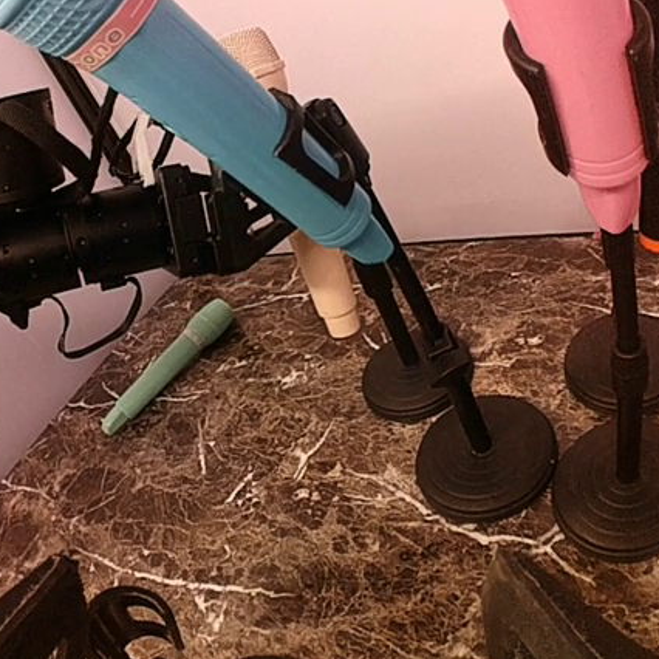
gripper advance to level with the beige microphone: 0.292 m
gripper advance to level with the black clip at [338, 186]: 0.144 m
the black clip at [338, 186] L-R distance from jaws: 0.020 m right
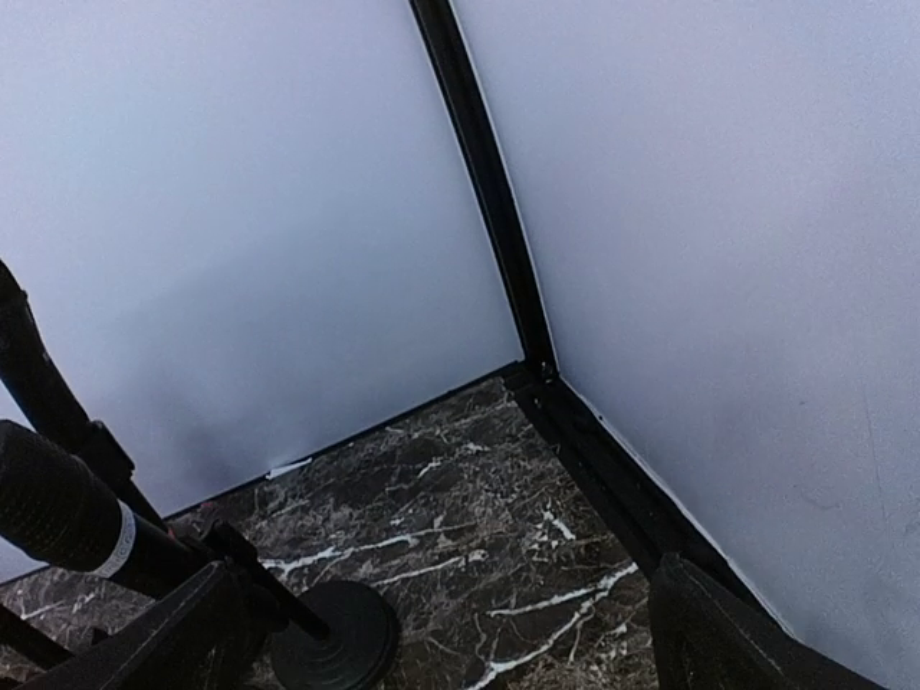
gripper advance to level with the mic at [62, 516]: 0.031 m
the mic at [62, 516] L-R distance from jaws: 0.139 m left
